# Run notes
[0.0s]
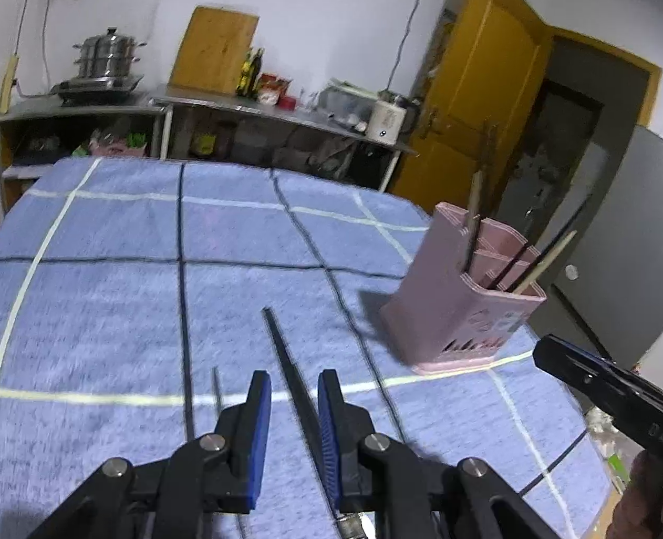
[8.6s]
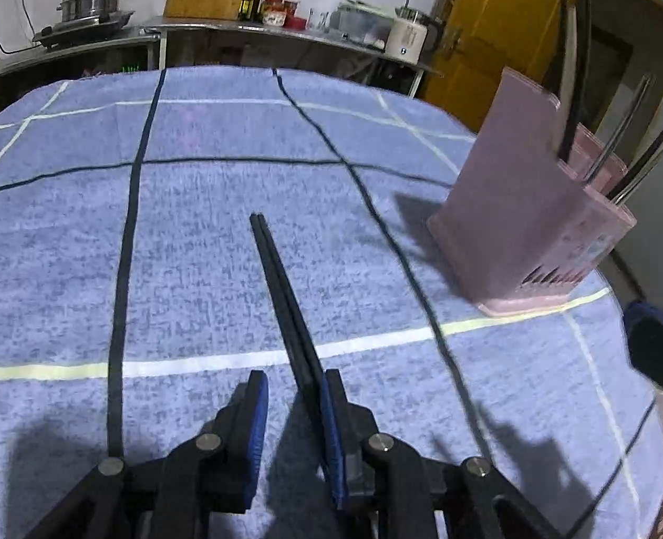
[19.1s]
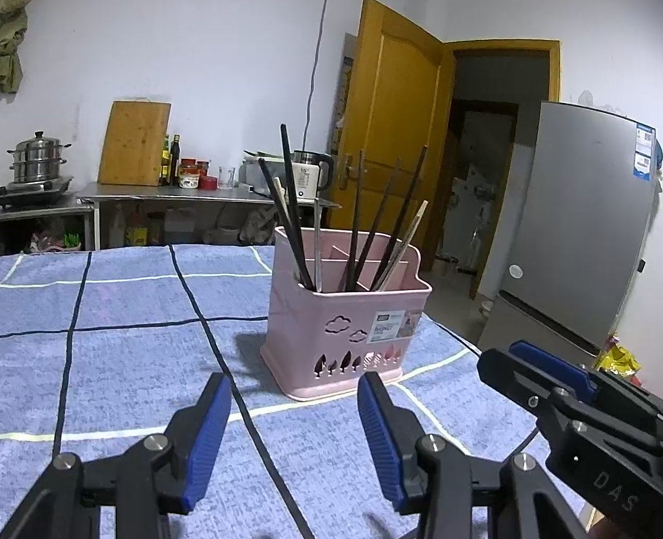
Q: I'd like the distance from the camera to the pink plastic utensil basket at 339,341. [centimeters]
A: 28.0 centimetres
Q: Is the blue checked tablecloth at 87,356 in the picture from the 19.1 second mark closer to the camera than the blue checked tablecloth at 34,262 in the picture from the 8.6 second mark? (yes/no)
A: no
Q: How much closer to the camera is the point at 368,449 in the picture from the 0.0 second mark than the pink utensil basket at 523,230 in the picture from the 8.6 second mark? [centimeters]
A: 9.4 centimetres
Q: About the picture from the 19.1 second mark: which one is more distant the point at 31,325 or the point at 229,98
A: the point at 229,98
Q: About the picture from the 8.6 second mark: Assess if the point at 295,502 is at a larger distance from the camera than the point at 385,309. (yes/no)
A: no
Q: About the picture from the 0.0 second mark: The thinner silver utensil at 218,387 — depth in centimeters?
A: 21.5 centimetres
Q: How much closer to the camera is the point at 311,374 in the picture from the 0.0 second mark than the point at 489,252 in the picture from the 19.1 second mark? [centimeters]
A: 264.1 centimetres
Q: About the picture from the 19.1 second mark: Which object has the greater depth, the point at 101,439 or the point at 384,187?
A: the point at 384,187
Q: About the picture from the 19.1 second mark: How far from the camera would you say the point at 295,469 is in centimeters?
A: 20.2 centimetres
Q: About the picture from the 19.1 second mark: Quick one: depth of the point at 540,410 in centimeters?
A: 10.5 centimetres
